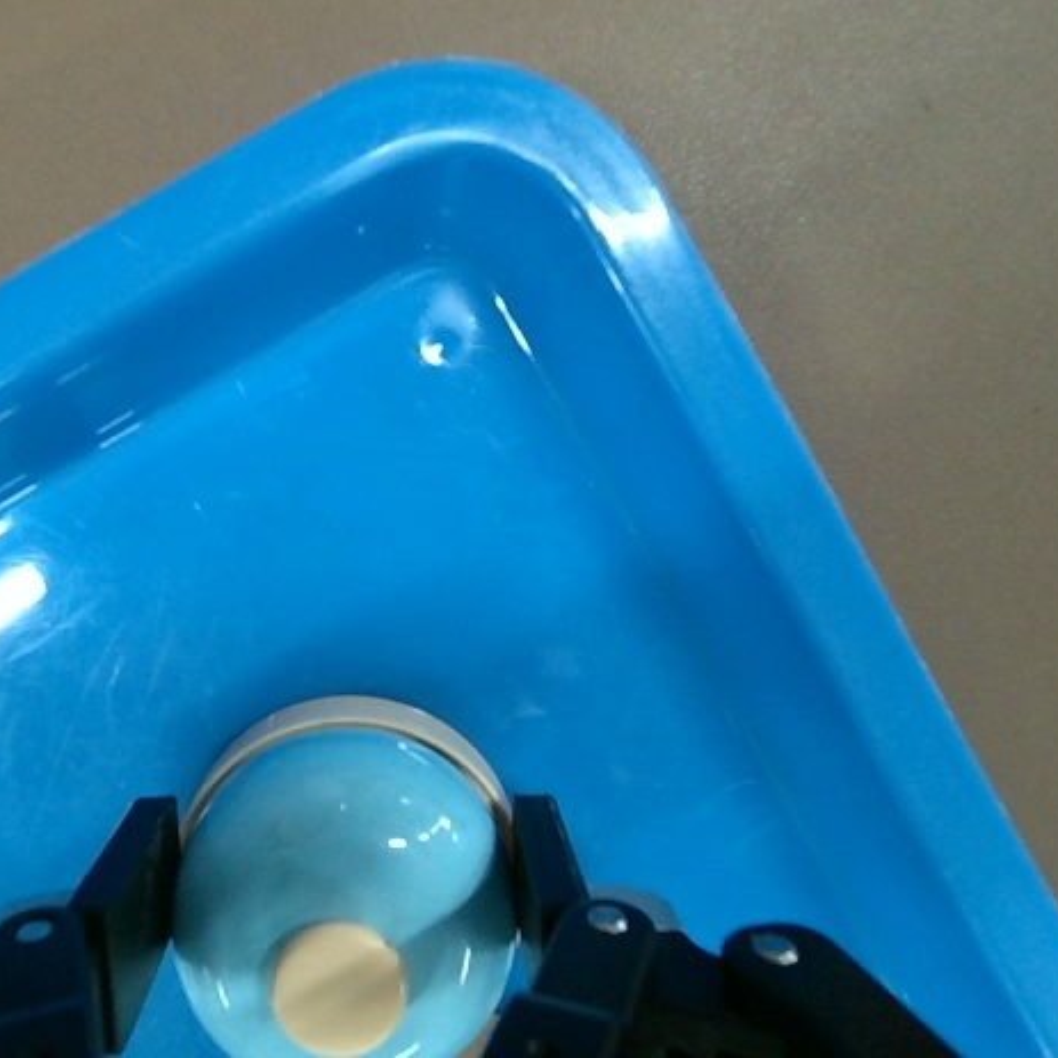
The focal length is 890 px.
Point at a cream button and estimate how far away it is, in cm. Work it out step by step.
Position in the image: (337, 976)
Endpoints: (273, 989), (405, 989)
Span in the image = 405 - 273 = 132 px
Physical span ~ 1.9 cm
Distance from the camera = focal length * physical span / span in the image = 890 * 1.9 / 132 = 12.8 cm
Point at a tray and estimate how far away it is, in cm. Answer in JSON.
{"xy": [398, 407], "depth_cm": 16.4}
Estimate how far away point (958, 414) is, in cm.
17.1
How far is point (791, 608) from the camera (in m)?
0.14
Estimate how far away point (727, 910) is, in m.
0.17
